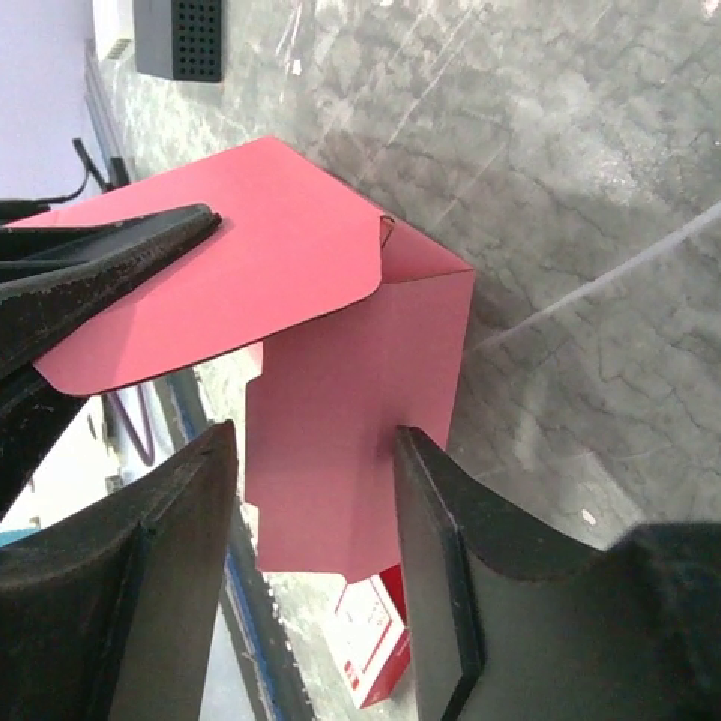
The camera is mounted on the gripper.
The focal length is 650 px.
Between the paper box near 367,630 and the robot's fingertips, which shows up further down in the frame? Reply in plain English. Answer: The paper box near 367,630 is further down in the frame.
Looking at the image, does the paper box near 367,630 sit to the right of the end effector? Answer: Yes
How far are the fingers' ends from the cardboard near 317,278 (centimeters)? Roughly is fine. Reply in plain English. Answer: The separation between the fingertips and the cardboard near 317,278 measures 4 centimeters.
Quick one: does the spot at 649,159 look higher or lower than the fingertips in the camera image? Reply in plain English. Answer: The spot at 649,159 is higher in the camera image.
